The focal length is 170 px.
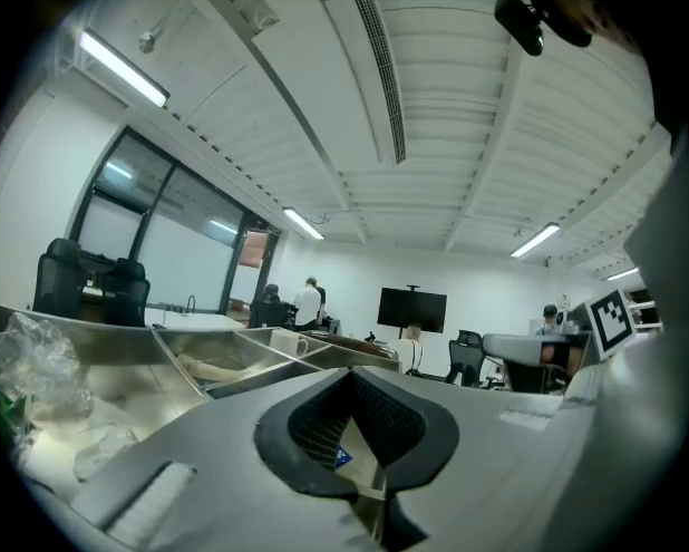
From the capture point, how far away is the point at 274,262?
350.2cm

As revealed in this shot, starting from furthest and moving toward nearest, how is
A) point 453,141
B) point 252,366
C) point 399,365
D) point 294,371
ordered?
point 453,141
point 399,365
point 252,366
point 294,371

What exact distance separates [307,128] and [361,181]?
1.00 m

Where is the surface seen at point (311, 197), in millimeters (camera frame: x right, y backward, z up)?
(-559, -2692, 1337)

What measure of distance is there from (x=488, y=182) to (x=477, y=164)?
0.23 meters

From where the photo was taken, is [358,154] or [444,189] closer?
[358,154]

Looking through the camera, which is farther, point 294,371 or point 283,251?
point 283,251

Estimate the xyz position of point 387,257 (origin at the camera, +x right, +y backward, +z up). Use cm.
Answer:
(93.4, -358.3, 41.3)

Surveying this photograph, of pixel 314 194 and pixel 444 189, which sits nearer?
pixel 444 189

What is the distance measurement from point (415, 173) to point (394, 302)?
207.2 cm

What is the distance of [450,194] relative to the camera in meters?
1.90

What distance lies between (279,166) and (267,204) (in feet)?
3.22

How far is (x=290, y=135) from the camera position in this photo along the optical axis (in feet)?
4.91

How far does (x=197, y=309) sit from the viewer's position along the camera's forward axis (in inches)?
88.20

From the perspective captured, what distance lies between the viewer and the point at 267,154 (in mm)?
1805

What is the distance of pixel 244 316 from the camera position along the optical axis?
3153mm

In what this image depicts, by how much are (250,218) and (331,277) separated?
7.026 ft

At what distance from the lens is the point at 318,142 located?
1.49 meters

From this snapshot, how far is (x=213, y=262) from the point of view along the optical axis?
8.019 feet

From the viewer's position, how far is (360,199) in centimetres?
249.9

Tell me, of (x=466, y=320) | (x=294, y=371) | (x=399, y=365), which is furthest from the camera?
(x=466, y=320)

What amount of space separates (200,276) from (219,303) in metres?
0.63

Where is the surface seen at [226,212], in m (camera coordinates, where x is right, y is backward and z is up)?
(-2.088, -2.526, 1.137)
